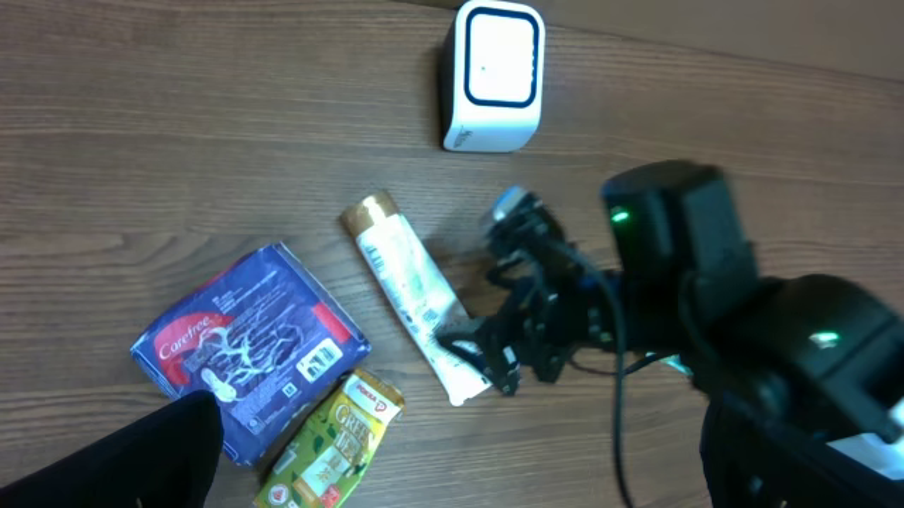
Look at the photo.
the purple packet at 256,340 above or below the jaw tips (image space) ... Above.
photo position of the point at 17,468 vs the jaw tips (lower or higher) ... Lower.
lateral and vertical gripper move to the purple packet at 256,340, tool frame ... Left 15.0 cm, down 13.9 cm.
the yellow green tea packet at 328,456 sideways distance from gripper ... Left 10.0 cm.
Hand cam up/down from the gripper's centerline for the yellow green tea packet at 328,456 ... Down.
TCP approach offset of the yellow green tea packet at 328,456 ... 18.5 cm.
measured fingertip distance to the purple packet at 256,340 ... 29.5 cm.
